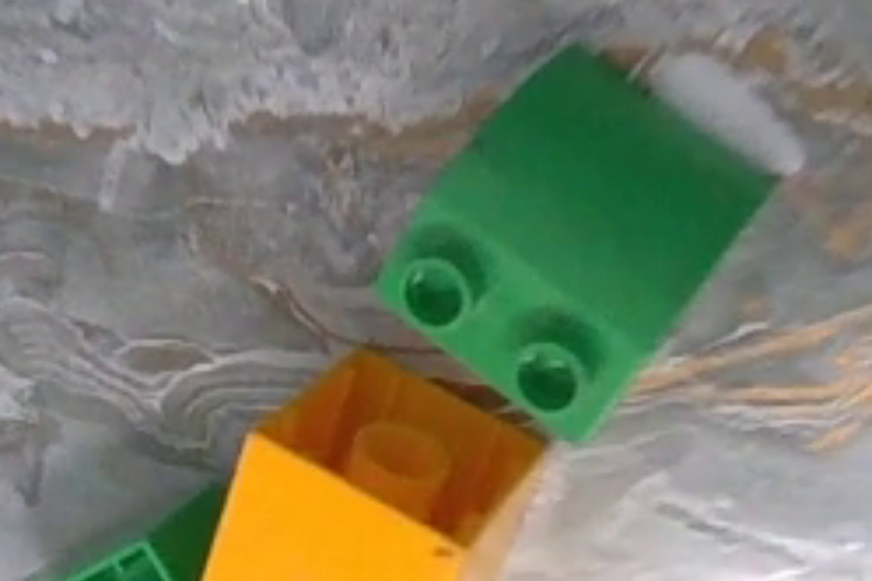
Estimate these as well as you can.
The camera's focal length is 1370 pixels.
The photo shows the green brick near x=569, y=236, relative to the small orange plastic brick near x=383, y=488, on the right.
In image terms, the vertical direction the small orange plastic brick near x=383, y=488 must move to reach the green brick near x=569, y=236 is up.
